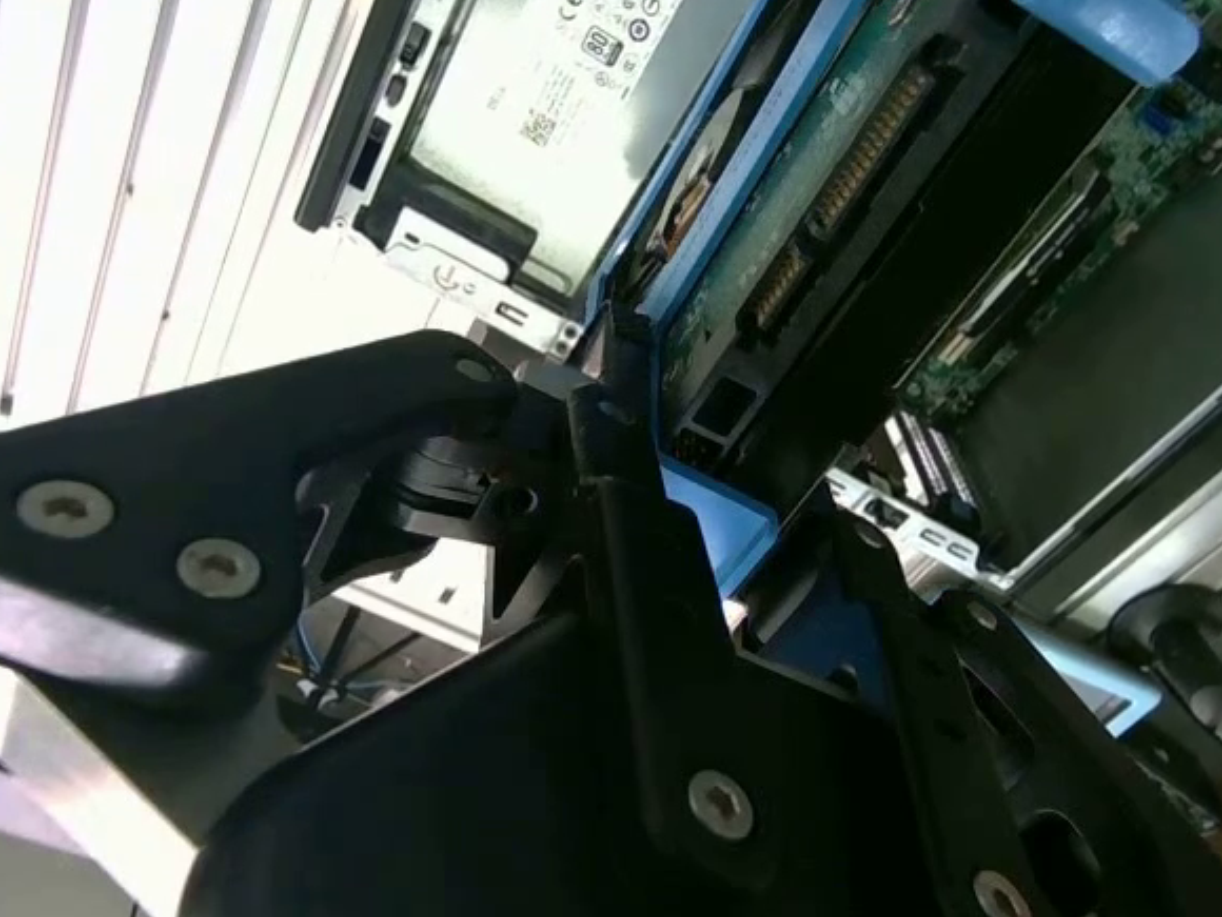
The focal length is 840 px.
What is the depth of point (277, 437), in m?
0.084
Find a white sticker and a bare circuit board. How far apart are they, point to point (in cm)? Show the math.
White sticker: at (601, 1), depth ≈ 26.5 cm
Bare circuit board: at (1164, 142), depth ≈ 41.2 cm
Gap in the image plane ≈ 27.3 cm
Depth gap = 41.2 - 26.5 = 14.7 cm
Distance = √(gap in the image plane² + depth gap²) = √(27.3² + 14.7²) = 31.0 cm
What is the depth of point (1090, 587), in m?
0.606
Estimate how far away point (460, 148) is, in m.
0.292
